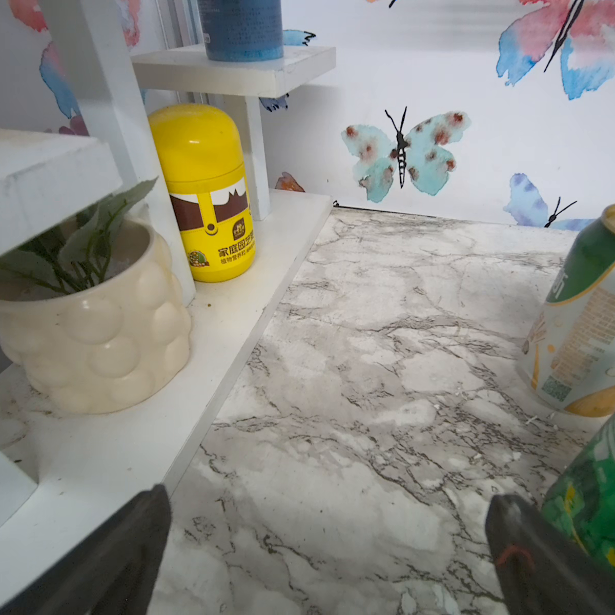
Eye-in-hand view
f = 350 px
Operator: The yellow jar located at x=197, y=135, left or right of the fingertips, and how much? Tell me briefly.
Robot: 9.1 cm left, more or less.
Operator: Follow the gripper's pointing line: does it get within 4.8 cm of the cream plant pot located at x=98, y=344?
Robot: no
Operator: In the wrist cam view, is the yellow jar up or down from where the gripper points, and by how much? Tell me briefly.
Robot: Estimate: 8.3 cm up.
Operator: Compute the distance along the gripper's forward axis from the finger tips to the yellow jar. Tell me briefly.
Robot: It's 20.7 cm.
Operator: how far forward must the claw go to be level with the cream plant pot
Tell me briefly.
Robot: The cream plant pot: 8.9 cm.
